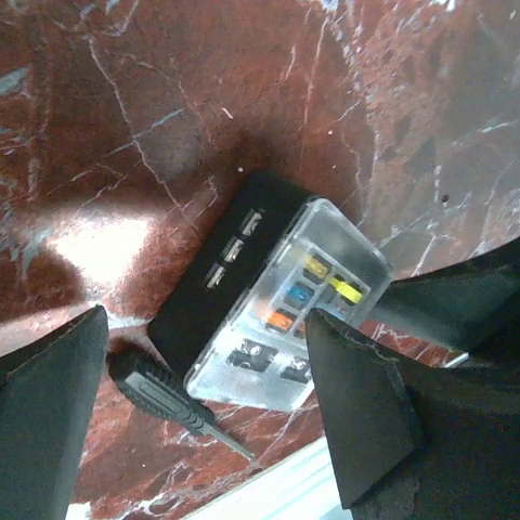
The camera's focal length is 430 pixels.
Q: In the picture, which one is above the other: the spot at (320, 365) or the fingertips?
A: The fingertips.
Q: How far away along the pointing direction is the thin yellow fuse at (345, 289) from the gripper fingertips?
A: 2.6 centimetres.
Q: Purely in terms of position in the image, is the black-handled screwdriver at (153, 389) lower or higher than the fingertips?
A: Lower.
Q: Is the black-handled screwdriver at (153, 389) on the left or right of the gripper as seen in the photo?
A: Left.
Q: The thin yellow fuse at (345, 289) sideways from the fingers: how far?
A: 6.5 centimetres to the right.
